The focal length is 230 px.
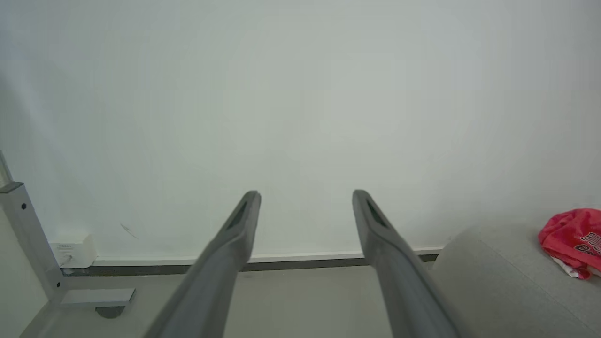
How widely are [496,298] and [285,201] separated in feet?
1.788

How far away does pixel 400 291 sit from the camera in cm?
6.4

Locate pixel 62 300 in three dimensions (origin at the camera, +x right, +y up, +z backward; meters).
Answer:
(-0.588, -0.298, -0.525)

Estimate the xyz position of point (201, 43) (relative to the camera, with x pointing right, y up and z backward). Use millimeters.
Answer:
(-217, 300, -492)

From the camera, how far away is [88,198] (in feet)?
1.921

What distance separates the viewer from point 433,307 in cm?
5.6

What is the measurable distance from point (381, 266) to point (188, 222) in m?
0.693

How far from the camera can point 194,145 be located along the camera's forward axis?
57.7 cm

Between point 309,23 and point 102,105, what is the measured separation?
51.2cm

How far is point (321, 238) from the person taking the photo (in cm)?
77.5

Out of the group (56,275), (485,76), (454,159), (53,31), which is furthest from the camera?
(454,159)

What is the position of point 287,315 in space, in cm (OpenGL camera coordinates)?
(-3.7, -39.4, -65.6)

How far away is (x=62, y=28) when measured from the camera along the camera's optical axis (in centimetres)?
43.4

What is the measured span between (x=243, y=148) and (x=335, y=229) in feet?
1.320

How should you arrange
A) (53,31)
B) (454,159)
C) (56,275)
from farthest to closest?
(454,159) → (56,275) → (53,31)

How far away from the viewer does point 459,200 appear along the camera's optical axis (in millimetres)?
804

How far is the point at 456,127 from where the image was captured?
0.678 metres

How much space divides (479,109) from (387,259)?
81.4 cm

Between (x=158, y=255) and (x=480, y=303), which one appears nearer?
(x=480, y=303)

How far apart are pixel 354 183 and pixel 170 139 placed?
1.709 feet

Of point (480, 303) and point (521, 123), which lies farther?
point (521, 123)

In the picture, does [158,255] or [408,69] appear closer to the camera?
[408,69]

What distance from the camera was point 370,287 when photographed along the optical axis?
0.779 m
